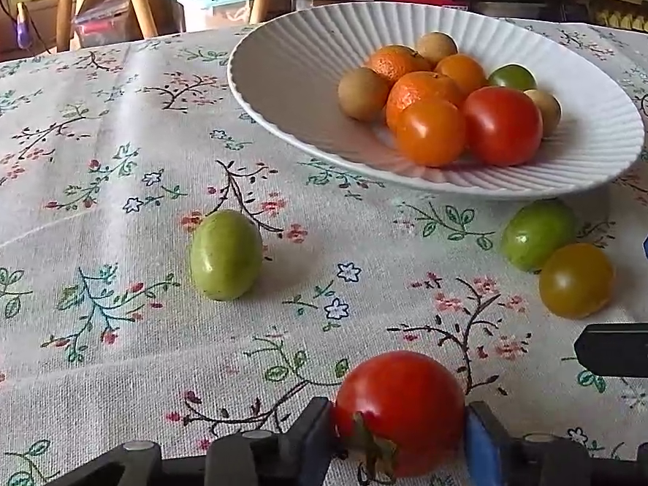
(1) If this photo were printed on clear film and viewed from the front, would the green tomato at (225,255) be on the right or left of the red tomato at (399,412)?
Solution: left
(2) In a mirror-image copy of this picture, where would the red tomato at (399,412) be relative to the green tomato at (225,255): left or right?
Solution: left
